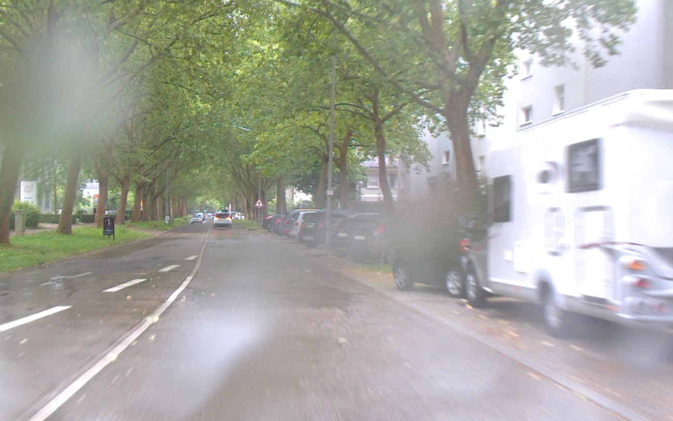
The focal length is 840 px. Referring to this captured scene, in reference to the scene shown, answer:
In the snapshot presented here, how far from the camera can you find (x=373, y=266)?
2371 cm

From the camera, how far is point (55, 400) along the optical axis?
23.0 feet

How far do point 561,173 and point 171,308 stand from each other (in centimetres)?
689

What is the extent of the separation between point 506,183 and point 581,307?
306 centimetres

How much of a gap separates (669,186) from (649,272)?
875 millimetres

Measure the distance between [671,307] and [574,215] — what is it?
168cm

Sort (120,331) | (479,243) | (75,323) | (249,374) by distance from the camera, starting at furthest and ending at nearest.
(479,243) > (75,323) > (120,331) > (249,374)

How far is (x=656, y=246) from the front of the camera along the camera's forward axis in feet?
29.0

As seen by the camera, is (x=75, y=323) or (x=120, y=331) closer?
(x=120, y=331)

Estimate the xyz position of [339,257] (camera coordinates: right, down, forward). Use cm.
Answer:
(12, 162, 3032)

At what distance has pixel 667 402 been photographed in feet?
23.8

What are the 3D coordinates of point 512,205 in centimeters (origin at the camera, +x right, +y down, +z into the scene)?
(257, -8, 1244)

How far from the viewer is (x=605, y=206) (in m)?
9.23

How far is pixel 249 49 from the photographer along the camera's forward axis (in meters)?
42.2

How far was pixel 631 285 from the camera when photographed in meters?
8.69

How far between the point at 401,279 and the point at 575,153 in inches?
322

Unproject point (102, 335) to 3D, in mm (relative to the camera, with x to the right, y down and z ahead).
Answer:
(-3051, 1553, 10810)

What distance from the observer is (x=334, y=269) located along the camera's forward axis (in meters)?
24.5

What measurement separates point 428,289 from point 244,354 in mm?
9144

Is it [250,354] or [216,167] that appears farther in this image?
[216,167]

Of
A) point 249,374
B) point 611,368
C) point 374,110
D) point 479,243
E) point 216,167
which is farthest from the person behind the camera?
point 216,167

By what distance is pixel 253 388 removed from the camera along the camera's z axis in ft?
24.8

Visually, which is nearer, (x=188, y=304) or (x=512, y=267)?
(x=512, y=267)
